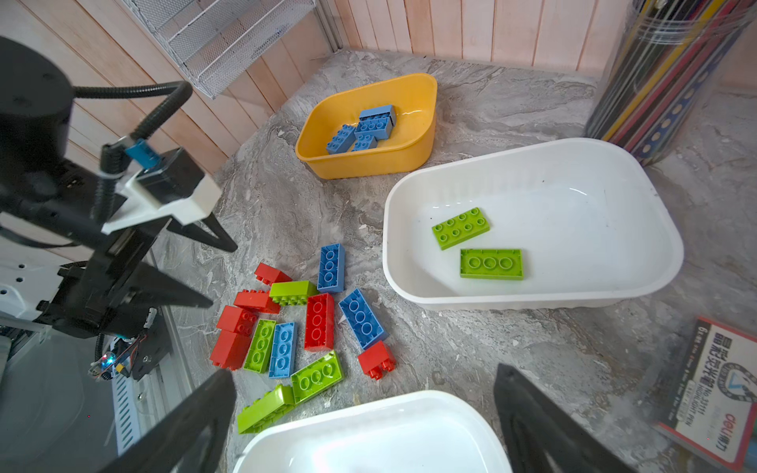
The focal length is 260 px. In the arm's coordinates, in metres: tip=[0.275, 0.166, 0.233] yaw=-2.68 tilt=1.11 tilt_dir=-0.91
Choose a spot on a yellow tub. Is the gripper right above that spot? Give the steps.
Yellow tub: pixel (400, 153)
Going straight down, the gripper lands at: (430, 406)
Offset right in the image ~ 0.005 m (measured in the arm's xy plane; from this camera angle, the point appears left of the landing spot)
Offset up in the image ~ 0.297 m
Image right, in the arm's axes = (cos(yaw), sin(yaw)) = (cos(-2.68), sin(-2.68)) = (-0.895, -0.445)
Image up, in the arm's axes = (-sin(yaw), cos(yaw)) = (0.445, -0.895)
Move = offset right * image right + offset up * image up = 0.005 * (-0.895, -0.445) + 0.297 * (0.445, -0.895) = (0.128, -0.268) m
Goal = tip + move = (0.275, 0.166) + (0.128, -0.268) = (0.403, -0.102) m
Length of the move = sqrt(0.128**2 + (-0.268)**2) = 0.297 m
Lined up (within 0.02 m)? 0.297 >= 0.02, so no
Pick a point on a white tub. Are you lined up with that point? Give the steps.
White tub: pixel (566, 198)
Going straight down, the gripper lands at: (430, 406)
Offset right in the image ~ 0.184 m
Offset up in the image ~ 0.192 m
Image right, in the arm's axes = (cos(yaw), sin(yaw)) = (cos(-2.68), sin(-2.68)) = (-0.895, -0.445)
Image up, in the arm's axes = (-sin(yaw), cos(yaw)) = (0.445, -0.895)
Move = offset right * image right + offset up * image up = 0.184 * (-0.895, -0.445) + 0.192 * (0.445, -0.895) = (-0.079, -0.254) m
Goal = tip + move = (0.275, 0.166) + (-0.079, -0.254) = (0.196, -0.088) m
Length of the move = sqrt((-0.079)**2 + (-0.254)**2) = 0.266 m
Lined up (within 0.02 m)? 0.266 >= 0.02, so no
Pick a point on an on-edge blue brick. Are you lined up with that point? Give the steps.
On-edge blue brick: pixel (364, 322)
Going straight down, the gripper lands at: (430, 406)
Offset right in the image ~ -0.071 m
Offset up in the image ~ 0.084 m
Image right, in the arm's axes = (cos(yaw), sin(yaw)) = (cos(-2.68), sin(-2.68)) = (-0.895, -0.445)
Image up, in the arm's axes = (-sin(yaw), cos(yaw)) = (0.445, -0.895)
Move = offset right * image right + offset up * image up = -0.071 * (-0.895, -0.445) + 0.084 * (0.445, -0.895) = (0.101, -0.044) m
Goal = tip + move = (0.275, 0.166) + (0.101, -0.044) = (0.376, 0.122) m
Length of the move = sqrt(0.101**2 + (-0.044)**2) = 0.110 m
Lined up (within 0.02 m)? 0.110 >= 0.02, so no
